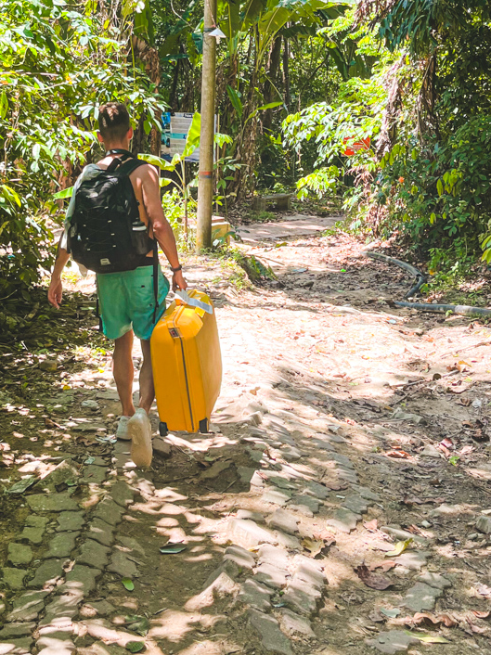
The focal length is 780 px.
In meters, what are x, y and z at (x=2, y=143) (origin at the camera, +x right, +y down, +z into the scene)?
(-1.91, -1.44, 5.86)

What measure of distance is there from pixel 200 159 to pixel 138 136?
2.35 meters

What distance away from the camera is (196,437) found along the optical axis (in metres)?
5.20

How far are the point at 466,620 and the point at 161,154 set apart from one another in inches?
340

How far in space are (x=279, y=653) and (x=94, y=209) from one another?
94.0 inches

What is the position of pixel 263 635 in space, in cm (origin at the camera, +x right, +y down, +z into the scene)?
(6, 125, 333)

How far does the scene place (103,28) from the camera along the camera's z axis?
770cm

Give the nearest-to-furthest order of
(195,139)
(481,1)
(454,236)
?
(481,1) < (454,236) < (195,139)

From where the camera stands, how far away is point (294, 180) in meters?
26.5

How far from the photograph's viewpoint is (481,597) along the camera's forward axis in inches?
154

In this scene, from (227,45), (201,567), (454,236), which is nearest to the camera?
(201,567)

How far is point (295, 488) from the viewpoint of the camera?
4.68m

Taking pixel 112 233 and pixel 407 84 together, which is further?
pixel 407 84

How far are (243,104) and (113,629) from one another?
18.0m

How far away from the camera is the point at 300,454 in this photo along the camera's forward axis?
524cm

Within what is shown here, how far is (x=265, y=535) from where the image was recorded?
406cm

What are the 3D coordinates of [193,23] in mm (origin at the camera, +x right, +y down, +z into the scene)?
(-878, -5169, 12794)

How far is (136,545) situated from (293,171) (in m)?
23.8

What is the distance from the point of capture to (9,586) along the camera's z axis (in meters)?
3.39

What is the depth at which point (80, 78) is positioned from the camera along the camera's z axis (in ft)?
19.0

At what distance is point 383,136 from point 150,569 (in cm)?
979

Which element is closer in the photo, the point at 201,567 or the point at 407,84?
the point at 201,567

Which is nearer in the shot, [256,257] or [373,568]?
[373,568]
